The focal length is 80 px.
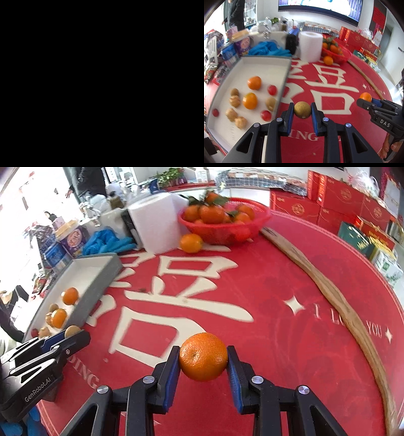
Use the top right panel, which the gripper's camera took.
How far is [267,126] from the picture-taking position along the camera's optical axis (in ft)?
0.227

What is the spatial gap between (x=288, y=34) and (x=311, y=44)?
94mm

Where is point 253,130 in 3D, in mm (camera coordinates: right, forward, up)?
(-47, 54, -44)

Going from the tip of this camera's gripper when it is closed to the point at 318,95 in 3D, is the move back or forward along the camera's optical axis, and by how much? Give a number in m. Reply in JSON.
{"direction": "forward", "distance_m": 0.059}

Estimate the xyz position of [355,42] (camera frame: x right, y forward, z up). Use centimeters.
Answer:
(99.8, 102.1, 80.0)

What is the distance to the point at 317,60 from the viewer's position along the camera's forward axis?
276 millimetres

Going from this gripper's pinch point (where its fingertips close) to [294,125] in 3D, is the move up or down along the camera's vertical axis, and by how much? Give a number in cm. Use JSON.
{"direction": "down", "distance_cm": 4.5}

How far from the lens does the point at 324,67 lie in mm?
261

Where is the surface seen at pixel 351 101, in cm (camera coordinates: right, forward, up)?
(14.1, 18.3, -4.6)

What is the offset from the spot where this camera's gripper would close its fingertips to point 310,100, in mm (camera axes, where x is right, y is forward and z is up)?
(19, 47, -1)

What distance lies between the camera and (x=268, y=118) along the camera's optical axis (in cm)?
12.5

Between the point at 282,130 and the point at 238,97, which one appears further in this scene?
the point at 238,97

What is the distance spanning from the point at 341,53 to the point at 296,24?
1.611 meters

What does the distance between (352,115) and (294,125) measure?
14.6 cm

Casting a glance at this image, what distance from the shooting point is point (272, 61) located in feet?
0.758

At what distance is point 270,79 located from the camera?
0.202 m

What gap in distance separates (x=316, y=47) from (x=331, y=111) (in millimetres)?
200

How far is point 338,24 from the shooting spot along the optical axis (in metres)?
1.209

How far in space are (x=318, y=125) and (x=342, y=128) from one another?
27 mm

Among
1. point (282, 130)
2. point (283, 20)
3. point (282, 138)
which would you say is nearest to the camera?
point (282, 130)

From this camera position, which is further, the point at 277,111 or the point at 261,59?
the point at 261,59

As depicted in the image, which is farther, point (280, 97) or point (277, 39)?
point (277, 39)

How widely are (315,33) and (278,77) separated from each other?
0.203 metres

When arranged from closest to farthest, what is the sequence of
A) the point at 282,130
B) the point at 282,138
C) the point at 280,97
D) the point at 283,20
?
the point at 282,130 < the point at 282,138 < the point at 280,97 < the point at 283,20

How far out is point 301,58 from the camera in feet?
0.879

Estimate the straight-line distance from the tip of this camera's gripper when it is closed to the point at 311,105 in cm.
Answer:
2.4

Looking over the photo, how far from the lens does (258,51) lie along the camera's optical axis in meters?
0.227
